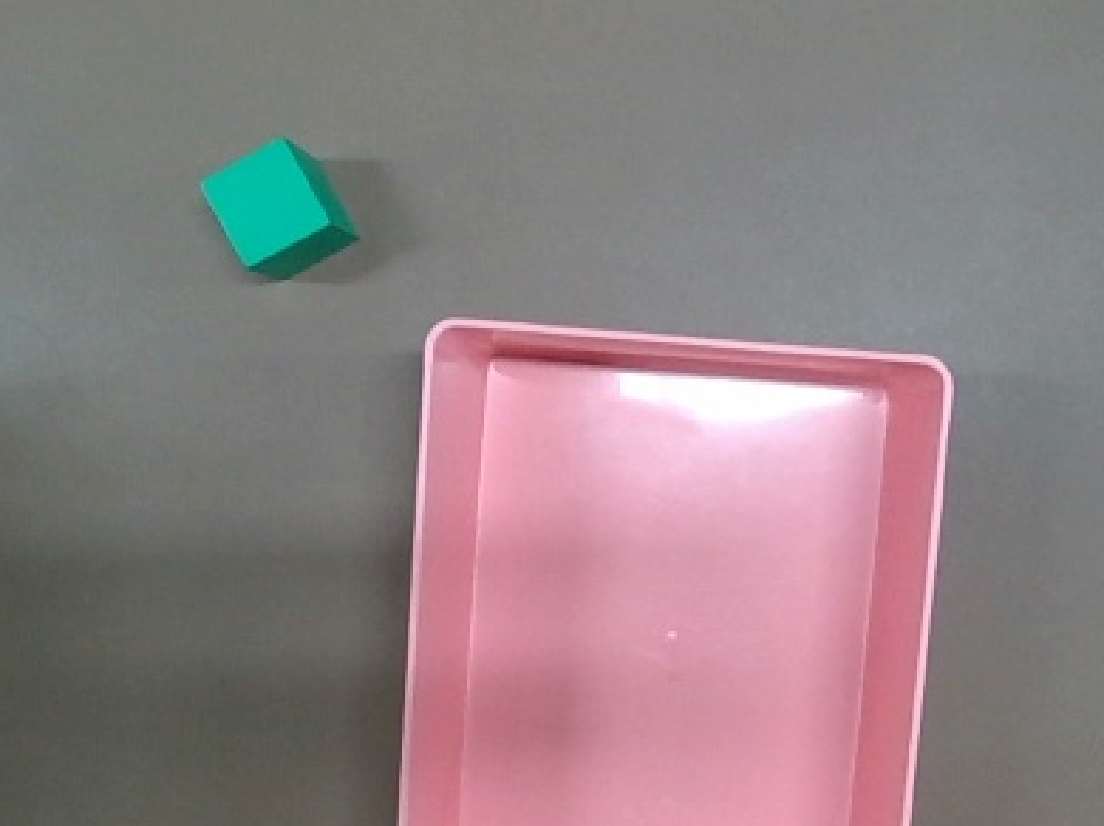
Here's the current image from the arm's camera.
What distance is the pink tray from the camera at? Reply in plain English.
From the viewpoint of this photo, the pink tray is 610 millimeters away.

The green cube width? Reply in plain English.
To grasp the green cube, the gripper must open about 55 millimeters.

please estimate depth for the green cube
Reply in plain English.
By my estimate, the green cube is 547 millimeters from the camera.

